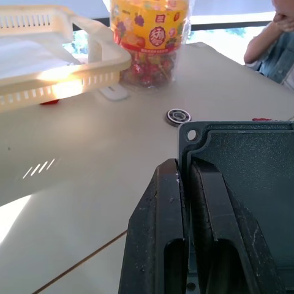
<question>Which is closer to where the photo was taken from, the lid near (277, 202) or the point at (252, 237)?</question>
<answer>The point at (252, 237)</answer>
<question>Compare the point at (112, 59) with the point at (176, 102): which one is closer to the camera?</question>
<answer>The point at (112, 59)</answer>
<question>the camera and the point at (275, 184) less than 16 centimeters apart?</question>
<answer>Yes</answer>
